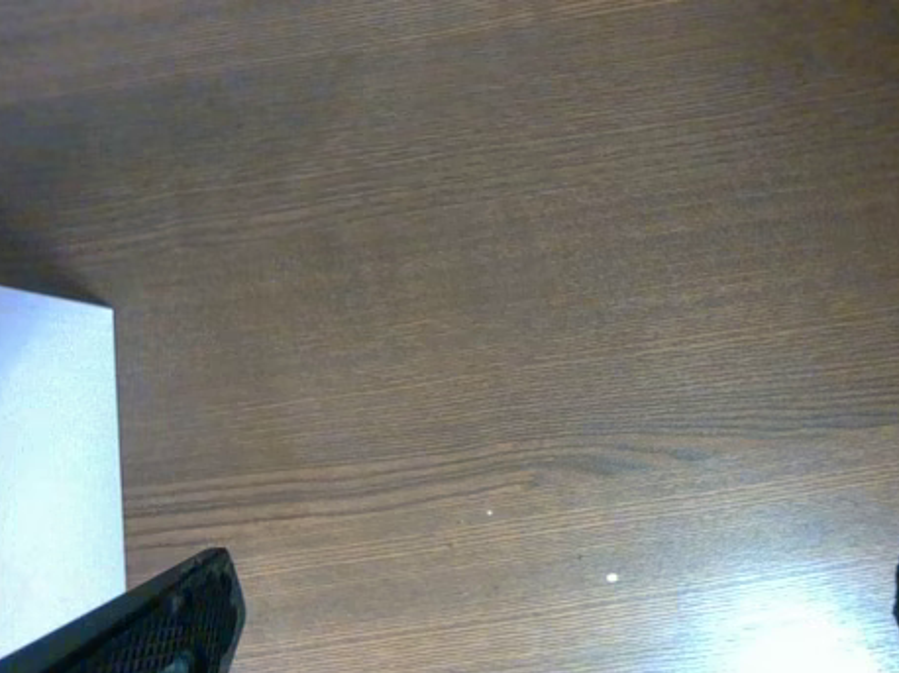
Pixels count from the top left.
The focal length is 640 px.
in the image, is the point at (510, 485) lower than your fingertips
no
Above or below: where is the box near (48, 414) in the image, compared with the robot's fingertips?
above
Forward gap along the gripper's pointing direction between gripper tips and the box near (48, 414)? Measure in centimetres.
~19.4 centimetres
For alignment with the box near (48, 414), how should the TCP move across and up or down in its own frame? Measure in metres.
0.245 metres to the left, then 0.085 metres down
